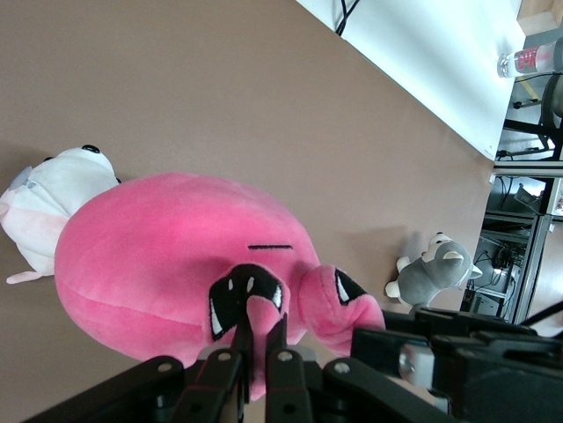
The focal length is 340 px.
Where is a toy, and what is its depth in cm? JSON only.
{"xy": [176, 246], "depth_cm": 17.9}
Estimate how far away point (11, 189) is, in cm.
28.9
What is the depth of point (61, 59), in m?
0.409
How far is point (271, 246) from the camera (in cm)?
19.2
